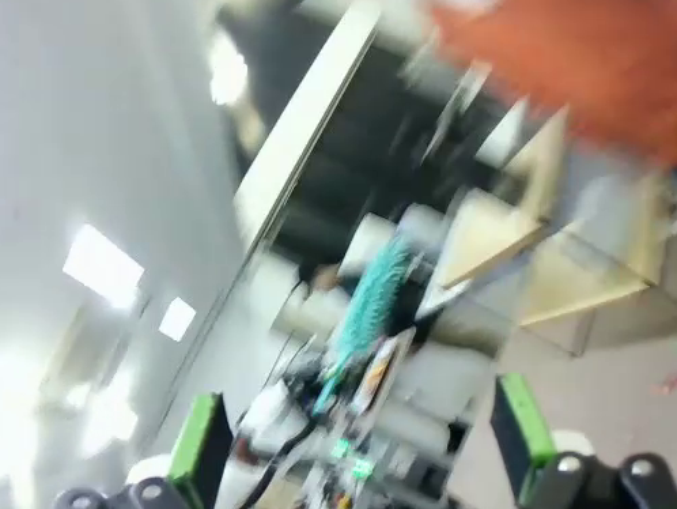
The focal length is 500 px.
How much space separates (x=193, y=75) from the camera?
2794 millimetres

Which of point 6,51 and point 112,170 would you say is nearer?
point 6,51

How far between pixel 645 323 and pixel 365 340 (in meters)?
0.53

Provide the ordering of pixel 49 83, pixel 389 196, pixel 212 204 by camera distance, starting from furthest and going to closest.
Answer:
pixel 389 196
pixel 212 204
pixel 49 83

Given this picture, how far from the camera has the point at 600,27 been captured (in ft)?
2.15

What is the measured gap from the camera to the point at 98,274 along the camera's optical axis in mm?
2735

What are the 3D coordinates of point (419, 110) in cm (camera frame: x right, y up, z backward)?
(96.9, 167.7, -562.4)

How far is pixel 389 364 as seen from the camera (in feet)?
8.63

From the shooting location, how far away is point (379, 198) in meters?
5.75

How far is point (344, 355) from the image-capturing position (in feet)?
3.19

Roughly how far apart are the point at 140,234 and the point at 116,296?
448 mm

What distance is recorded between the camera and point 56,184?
2.02 meters

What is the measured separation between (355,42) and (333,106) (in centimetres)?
79.8

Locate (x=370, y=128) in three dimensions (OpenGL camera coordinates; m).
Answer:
(0.385, 1.452, -5.615)

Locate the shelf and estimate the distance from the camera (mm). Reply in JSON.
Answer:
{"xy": [548, 256], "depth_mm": 882}

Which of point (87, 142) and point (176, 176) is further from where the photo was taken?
point (176, 176)

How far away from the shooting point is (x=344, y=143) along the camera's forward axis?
5.62 metres

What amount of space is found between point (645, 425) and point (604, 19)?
2.019 ft
